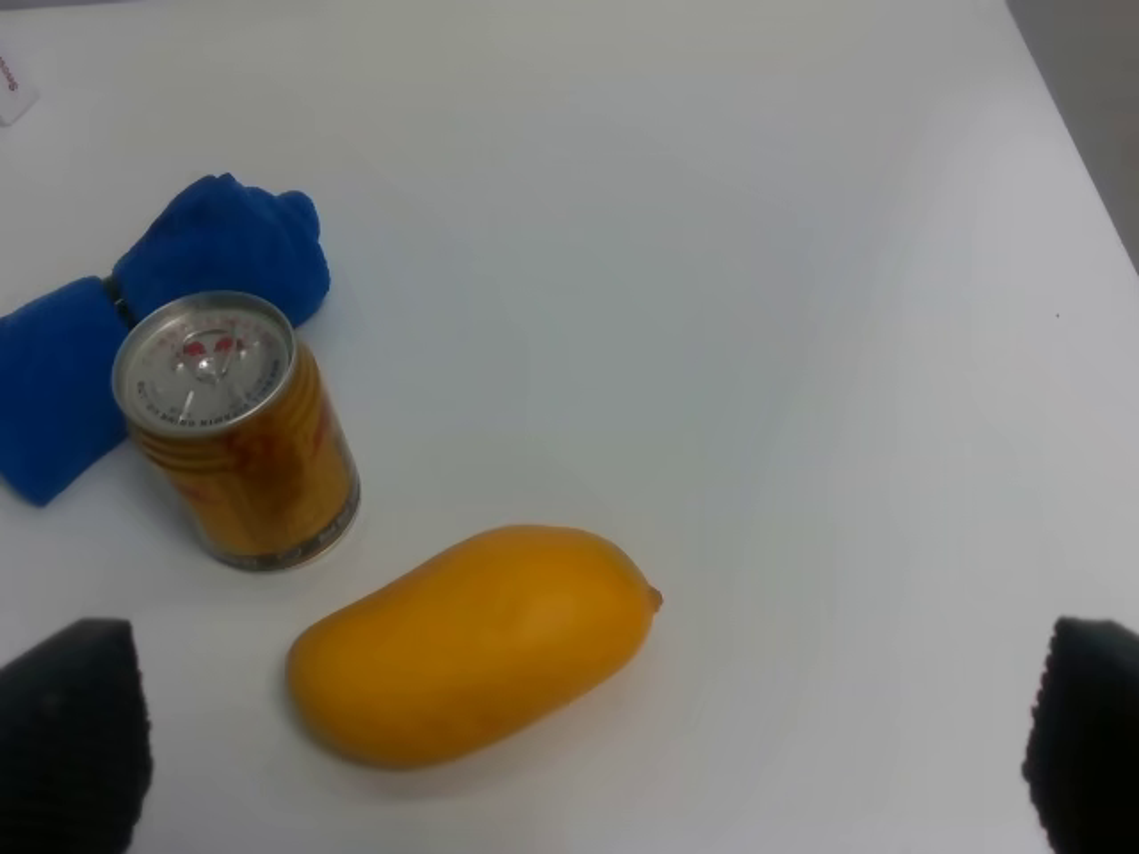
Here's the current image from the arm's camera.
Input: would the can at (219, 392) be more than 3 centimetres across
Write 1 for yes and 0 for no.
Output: 1
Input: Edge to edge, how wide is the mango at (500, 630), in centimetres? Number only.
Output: 6.4
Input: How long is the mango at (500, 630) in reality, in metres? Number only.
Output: 0.120
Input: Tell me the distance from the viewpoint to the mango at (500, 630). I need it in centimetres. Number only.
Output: 34.6
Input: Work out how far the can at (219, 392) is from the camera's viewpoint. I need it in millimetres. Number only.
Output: 354
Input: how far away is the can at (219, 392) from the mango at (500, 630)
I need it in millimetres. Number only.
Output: 120
